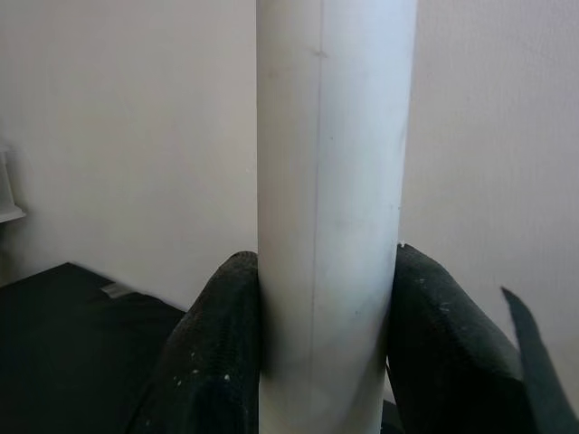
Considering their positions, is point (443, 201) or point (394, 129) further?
point (443, 201)

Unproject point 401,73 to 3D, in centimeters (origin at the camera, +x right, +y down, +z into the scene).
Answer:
(2.0, -2.7, 6.8)

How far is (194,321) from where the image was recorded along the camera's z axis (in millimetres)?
65

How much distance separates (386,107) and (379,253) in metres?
0.028

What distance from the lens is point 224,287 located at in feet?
0.242

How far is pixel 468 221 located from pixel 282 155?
302 mm

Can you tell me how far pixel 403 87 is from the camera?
0.227 ft

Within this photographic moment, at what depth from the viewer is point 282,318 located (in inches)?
2.99

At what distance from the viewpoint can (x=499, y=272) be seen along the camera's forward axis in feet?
1.067

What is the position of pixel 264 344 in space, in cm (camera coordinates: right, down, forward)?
(-0.7, 2.9, 8.1)

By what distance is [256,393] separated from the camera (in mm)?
75

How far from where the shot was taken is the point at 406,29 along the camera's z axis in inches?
2.66

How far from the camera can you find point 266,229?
76mm

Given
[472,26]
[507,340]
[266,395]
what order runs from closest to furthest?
[507,340] → [266,395] → [472,26]

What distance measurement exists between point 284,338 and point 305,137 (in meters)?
0.042

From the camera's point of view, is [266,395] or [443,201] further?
[443,201]
